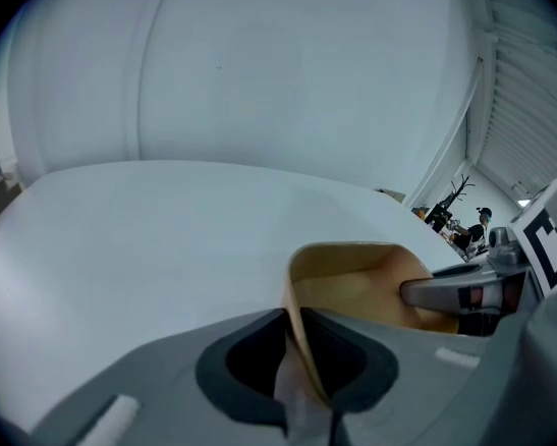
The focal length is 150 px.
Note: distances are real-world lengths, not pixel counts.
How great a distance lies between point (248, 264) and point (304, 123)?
435mm

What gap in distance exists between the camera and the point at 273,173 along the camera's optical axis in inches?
13.95

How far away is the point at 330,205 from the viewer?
30.5 centimetres

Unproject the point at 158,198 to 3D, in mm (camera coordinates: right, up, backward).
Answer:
(-168, 37, -187)

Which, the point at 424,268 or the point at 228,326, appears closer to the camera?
the point at 228,326

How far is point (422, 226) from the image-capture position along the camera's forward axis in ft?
1.303

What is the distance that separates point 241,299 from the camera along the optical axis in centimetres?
11.6

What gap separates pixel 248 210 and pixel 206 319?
5.97 inches

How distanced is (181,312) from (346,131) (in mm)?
629

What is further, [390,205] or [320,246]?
[390,205]

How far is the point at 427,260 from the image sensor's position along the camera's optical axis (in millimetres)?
242

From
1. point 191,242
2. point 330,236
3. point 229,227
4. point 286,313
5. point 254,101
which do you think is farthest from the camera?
point 254,101

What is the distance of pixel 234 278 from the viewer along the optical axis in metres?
0.131

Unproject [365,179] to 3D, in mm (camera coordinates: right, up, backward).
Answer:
(430, 224, -692)

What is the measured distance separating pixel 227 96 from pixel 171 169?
207 millimetres

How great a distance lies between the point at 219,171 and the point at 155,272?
231 mm

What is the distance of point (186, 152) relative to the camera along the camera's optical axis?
1.083ft

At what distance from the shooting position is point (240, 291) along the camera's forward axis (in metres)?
0.122

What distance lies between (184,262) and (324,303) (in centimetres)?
13.5

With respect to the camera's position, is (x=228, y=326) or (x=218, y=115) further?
(x=218, y=115)

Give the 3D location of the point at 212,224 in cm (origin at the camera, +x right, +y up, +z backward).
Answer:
(-7.9, -0.1, -17.8)

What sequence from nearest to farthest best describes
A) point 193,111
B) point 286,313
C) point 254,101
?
point 286,313
point 193,111
point 254,101

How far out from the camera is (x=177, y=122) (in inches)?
11.05
